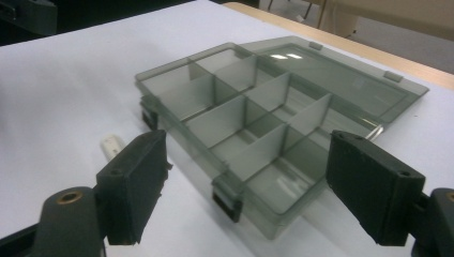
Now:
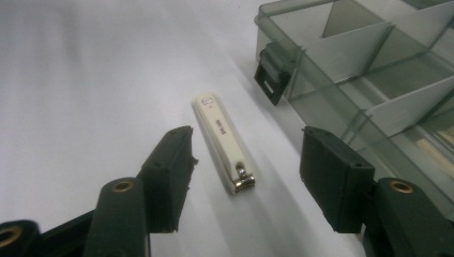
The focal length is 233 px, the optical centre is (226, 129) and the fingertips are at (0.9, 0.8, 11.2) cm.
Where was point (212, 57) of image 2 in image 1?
[114, 110]
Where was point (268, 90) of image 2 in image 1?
[150, 126]
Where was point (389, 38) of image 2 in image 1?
[216, 82]
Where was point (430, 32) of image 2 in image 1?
[250, 72]
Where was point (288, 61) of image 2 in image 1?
[154, 106]
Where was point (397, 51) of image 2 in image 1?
[228, 89]
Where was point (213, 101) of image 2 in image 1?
[113, 139]
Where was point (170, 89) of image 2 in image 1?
[83, 137]
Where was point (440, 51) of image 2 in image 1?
[262, 82]
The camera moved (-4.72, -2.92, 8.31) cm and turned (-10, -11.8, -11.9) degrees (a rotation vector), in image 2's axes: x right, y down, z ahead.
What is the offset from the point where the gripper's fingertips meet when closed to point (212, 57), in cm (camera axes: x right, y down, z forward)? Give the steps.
Same point in image 1: (114, 110)
Lens distortion: small
With the camera's turn undone = (114, 110) rotated by (10, 11.8, 11.9) degrees = (175, 54)
Shift in x = 175 - 212 = -37 px
Pixels from centre = 175 - 226 = -51 px
Depth = (focal length * move right - pixels from centre * move ahead) / shift = (233 * (-4.72) - (-51) * 8.31) / (-37) = (-1099.76 - (-423.81)) / (-37) = -675.95 / (-37) = 18.3 cm
Right of the camera = (x - centre x) * depth / focal length = (212 - 226) * 18.3 / 233 = -1.1 cm
Down from the camera = (y - centre y) * depth / focal length = (57 - 129) * 18.3 / 233 = -5.7 cm
From the fingertips = (right, down, depth) - fingertips = (-1.1, -5.7, 18.3) - (0.9, 0.8, 11.2) = (-2.0, -6.5, 7.1) cm
Between the fingers? no
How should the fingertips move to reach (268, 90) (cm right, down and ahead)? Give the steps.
Same point in image 1: (150, 126)
Lens distortion: small
With the camera's turn undone = (150, 126) rotated by (10, 11.8, 11.9) degrees = (205, 75)
Shift in x = 205 - 268 = -63 px
Pixels from centre = 205 - 226 = -21 px
Depth = (focal length * move right - pixels from centre * move ahead) / shift = (233 * (-4.72) - (-21) * 8.31) / (-63) = (-1099.76 - (-174.51)) / (-63) = -925.25 / (-63) = 14.7 cm
Right of the camera = (x - centre x) * depth / focal length = (268 - 226) * 14.7 / 233 = 2.6 cm
Down from the camera = (y - centre y) * depth / focal length = (90 - 129) * 14.7 / 233 = -2.5 cm
From the fingertips = (right, down, depth) - fingertips = (2.6, -2.5, 14.7) - (0.9, 0.8, 11.2) = (1.7, -3.3, 3.5) cm
Between the fingers? no
